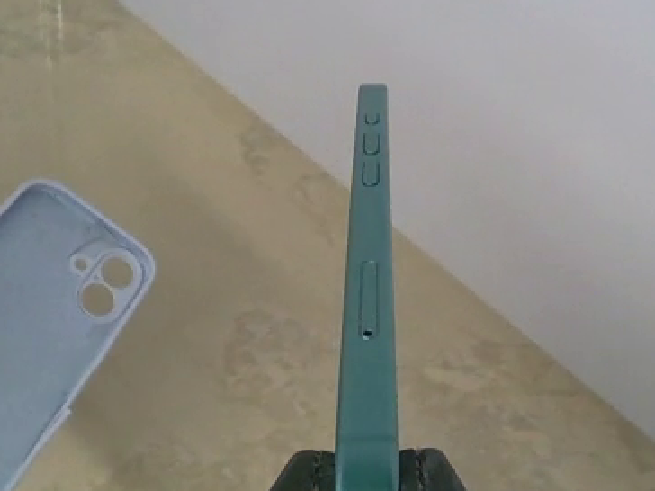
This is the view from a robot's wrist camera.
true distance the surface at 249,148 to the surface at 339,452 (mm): 595
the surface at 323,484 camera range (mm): 80
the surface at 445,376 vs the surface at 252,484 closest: surface at 252,484
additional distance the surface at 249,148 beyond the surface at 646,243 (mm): 181
